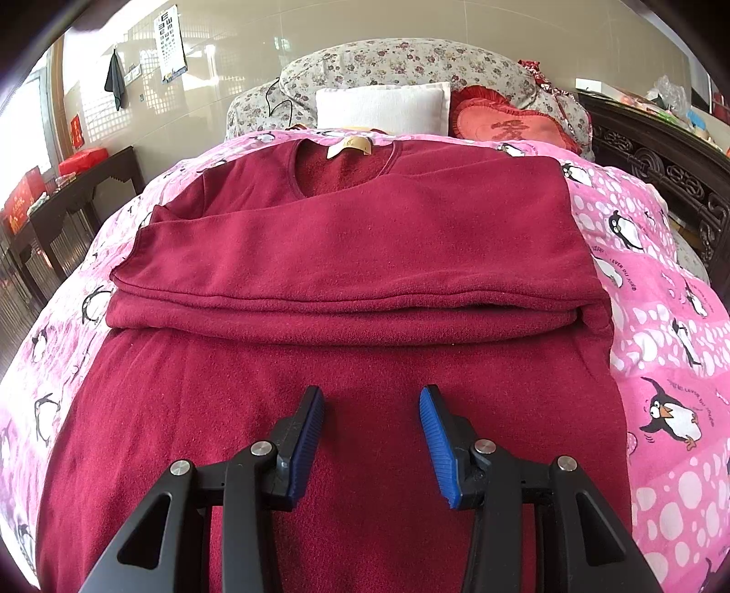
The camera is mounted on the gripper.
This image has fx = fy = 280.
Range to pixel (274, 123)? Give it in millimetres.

742 mm

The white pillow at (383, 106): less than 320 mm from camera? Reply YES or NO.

NO

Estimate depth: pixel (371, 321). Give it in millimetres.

140 mm

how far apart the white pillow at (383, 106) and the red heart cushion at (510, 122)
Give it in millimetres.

374 mm

